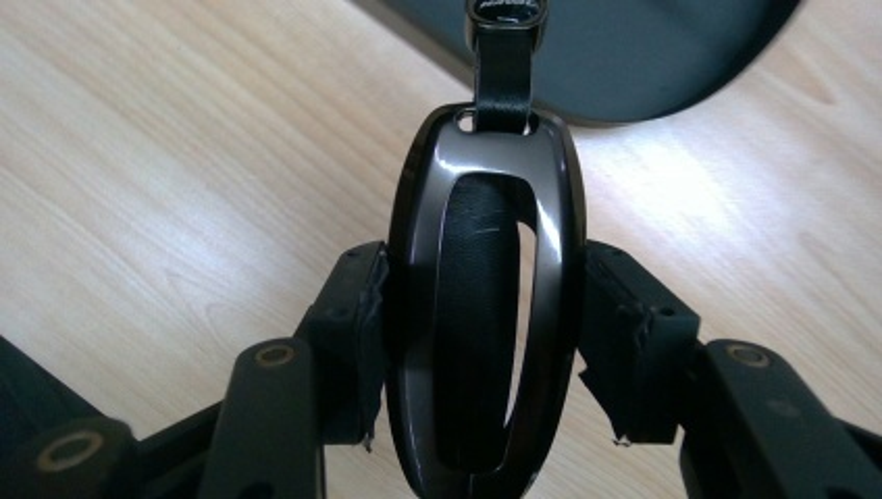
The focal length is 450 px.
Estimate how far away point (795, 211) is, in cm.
22.3
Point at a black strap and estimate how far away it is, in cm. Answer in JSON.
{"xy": [504, 53], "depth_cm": 8.4}
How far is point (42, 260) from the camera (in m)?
0.259
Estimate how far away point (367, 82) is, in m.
0.229
